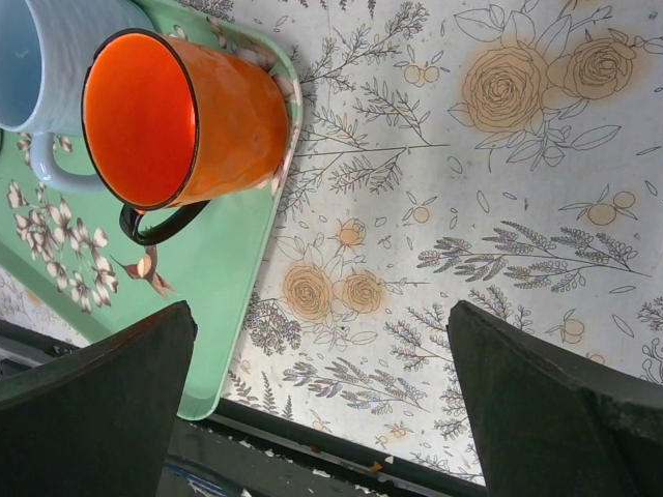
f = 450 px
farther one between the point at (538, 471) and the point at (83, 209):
point at (83, 209)
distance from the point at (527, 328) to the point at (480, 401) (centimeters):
14
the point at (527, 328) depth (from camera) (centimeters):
24
